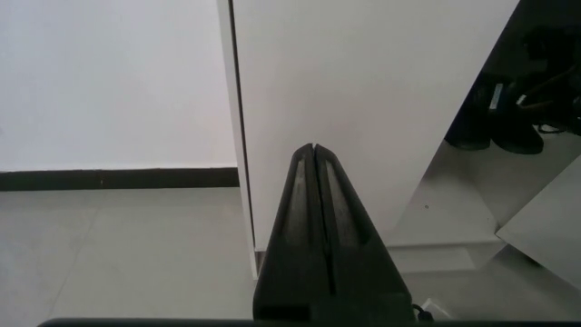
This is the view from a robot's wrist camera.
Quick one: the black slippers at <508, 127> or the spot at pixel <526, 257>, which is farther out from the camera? the spot at pixel <526, 257>
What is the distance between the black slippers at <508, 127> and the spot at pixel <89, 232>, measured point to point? 75.9 centimeters
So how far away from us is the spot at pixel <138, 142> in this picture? 57.9 centimeters
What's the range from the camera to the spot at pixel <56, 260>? 57.0 centimeters
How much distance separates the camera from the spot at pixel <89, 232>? 60.3 centimeters
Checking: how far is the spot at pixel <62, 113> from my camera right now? 53.2 centimeters
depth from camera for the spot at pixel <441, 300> 56.8 centimeters
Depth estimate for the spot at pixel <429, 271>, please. 60.1 centimeters
